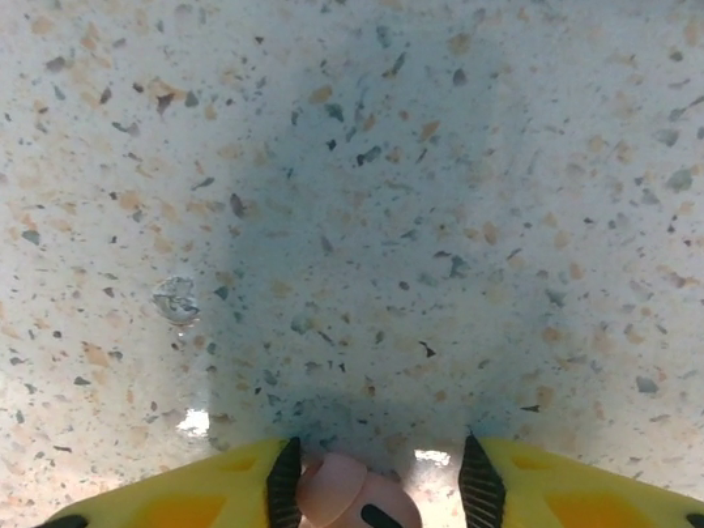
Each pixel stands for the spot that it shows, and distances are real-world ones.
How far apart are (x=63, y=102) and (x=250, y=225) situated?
3.4 cm

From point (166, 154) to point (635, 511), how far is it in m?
0.08

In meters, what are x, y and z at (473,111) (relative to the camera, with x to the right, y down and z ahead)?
(0.018, -0.023, 0.076)

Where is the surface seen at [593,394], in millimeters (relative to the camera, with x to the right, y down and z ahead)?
(42, 23, 86)

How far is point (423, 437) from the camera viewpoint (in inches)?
3.58

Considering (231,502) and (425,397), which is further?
(425,397)

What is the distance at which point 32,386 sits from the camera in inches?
3.69

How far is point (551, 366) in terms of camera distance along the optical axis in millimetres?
86

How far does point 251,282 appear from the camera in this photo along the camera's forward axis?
0.281 ft

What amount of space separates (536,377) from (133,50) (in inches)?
3.25

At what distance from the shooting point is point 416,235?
3.21 inches

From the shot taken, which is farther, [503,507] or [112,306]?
[112,306]

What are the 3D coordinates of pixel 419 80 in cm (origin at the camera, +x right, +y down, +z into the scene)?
(1.0, -2.7, 7.5)

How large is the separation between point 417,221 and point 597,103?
0.03m

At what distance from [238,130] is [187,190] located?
0.50 inches

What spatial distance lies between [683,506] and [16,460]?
4.39 inches

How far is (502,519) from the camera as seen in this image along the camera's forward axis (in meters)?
0.07

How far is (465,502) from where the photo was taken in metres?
0.09

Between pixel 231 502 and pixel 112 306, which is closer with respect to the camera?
pixel 231 502

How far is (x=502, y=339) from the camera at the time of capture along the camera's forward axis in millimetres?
85

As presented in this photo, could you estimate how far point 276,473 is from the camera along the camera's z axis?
0.252ft
